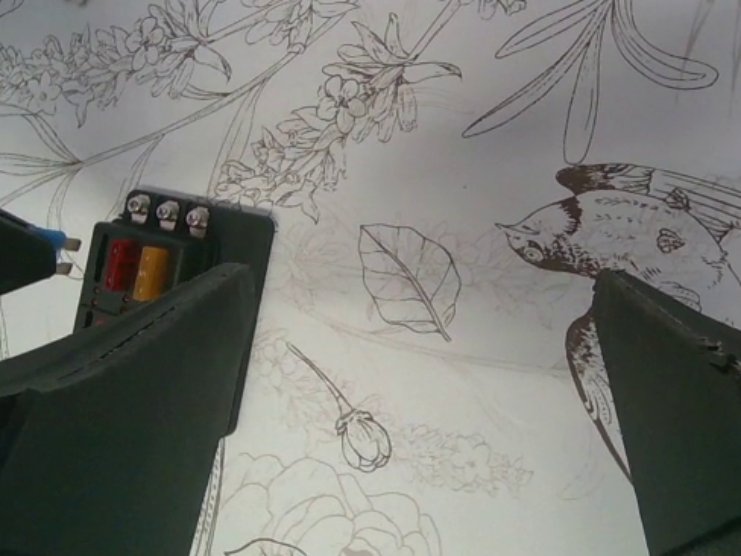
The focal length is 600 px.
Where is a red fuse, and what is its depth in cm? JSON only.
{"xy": [125, 252], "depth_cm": 21.9}
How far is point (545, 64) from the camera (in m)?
0.200
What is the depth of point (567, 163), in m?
0.195
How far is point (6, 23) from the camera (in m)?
0.286
